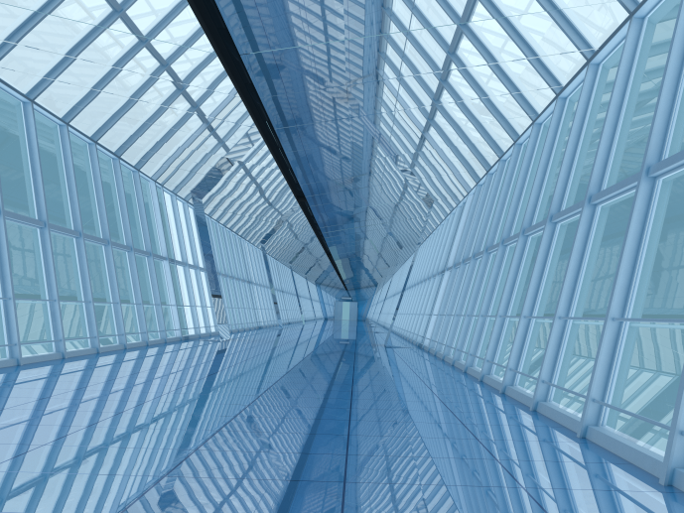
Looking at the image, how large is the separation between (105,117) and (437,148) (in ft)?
21.0

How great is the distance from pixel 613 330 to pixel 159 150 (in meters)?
13.0

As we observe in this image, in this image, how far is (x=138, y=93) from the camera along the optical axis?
12508mm

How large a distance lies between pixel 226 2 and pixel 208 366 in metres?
8.29

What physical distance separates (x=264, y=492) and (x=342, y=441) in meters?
1.98

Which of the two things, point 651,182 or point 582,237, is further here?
point 582,237

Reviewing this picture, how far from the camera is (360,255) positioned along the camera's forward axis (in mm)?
46301

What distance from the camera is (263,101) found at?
11.2 meters

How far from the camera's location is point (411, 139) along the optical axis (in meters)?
15.5

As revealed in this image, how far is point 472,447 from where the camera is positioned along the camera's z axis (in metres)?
6.69

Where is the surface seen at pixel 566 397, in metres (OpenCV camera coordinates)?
(5.39, 3.26, 21.34)

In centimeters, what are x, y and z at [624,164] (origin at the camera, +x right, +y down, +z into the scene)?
(910, -288, 2677)

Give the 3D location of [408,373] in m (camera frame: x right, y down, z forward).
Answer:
(1.10, 1.82, 14.54)

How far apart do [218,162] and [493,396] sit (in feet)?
30.0

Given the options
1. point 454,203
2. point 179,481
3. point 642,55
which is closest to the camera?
point 179,481

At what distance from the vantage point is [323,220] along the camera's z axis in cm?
2677

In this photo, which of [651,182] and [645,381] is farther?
[645,381]

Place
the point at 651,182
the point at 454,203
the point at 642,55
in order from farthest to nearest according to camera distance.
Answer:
the point at 642,55
the point at 454,203
the point at 651,182

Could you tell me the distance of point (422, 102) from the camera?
12.6 meters

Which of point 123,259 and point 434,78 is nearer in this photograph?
point 434,78

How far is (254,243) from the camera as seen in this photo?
45.3 m

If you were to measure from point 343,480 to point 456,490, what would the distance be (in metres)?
0.65

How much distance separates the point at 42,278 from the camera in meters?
31.2
